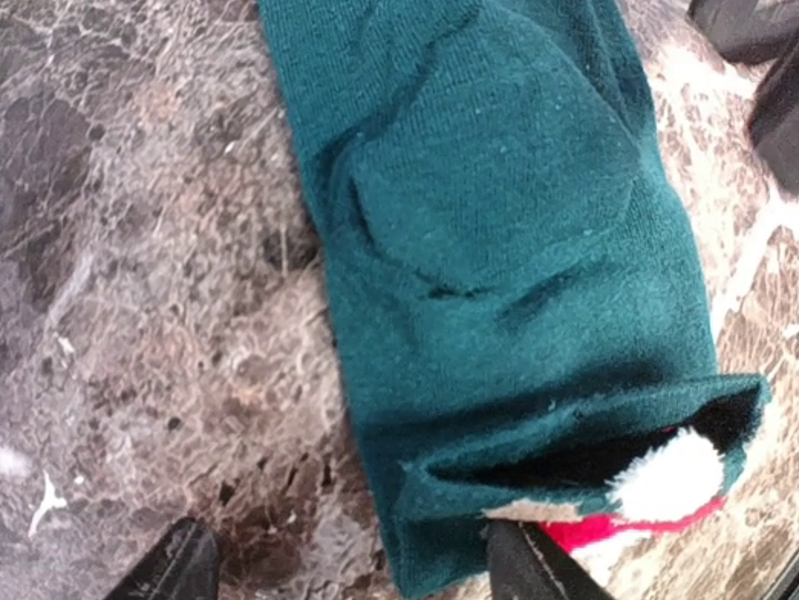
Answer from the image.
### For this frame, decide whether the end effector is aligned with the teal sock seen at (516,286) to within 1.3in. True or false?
False.

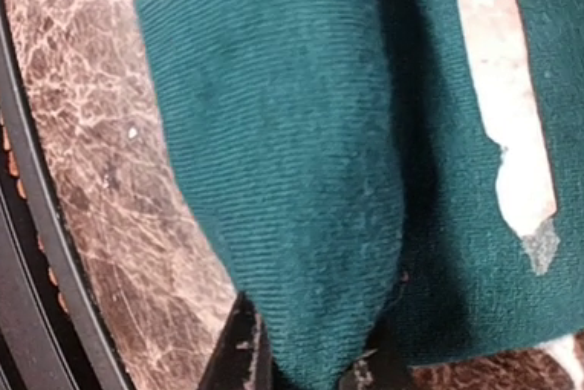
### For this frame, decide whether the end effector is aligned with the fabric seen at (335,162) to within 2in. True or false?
True.

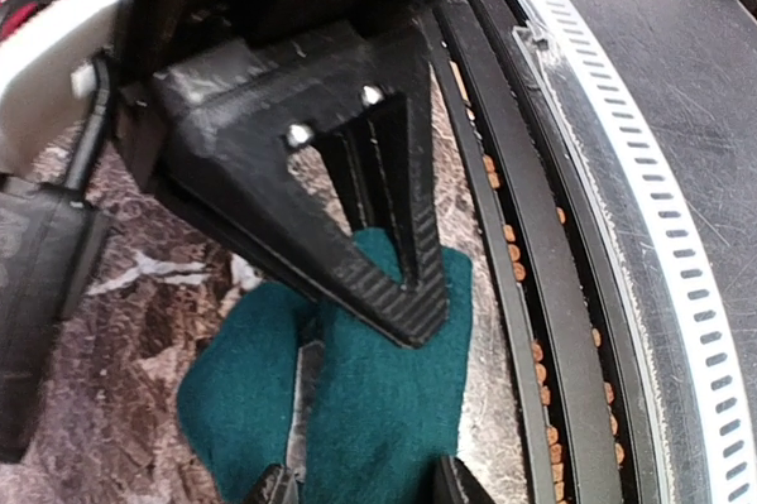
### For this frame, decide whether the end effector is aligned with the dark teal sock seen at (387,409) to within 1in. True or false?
True.

